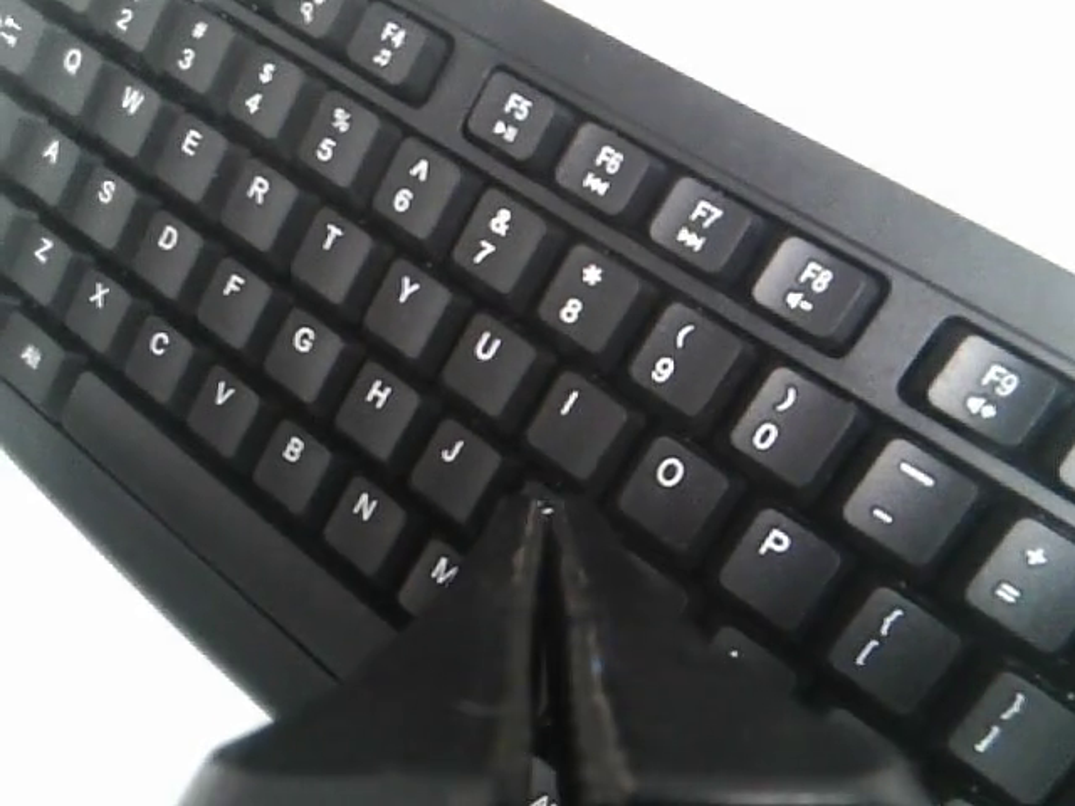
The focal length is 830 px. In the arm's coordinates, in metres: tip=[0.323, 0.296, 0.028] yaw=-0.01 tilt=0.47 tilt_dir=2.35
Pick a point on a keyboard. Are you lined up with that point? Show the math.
Keyboard: pixel (360, 269)
Spot straight below the gripper: (584, 567)
Gap right in the image ≈ -0.045 m
Gap up in the image ≈ 0.051 m
Image right, in the arm's axes = (cos(yaw), sin(yaw)) = (cos(-0.01), sin(-0.01)) = (1.000, -0.010)
Image up, in the arm's axes = (-sin(yaw), cos(yaw)) = (0.010, 1.000)
Move = gap right × image right + gap up × image up = -0.045 × (1.000, -0.010) + 0.051 × (0.010, 1.000) = (-0.044, 0.051) m
Target = tip + move = (0.323, 0.296) + (-0.044, 0.051) = (0.279, 0.347) m
Distance to move = √((-0.044)² + 0.051²) = 0.067 m
Lined up (within 0.02 m)? 0.067 ≥ 0.02, so no
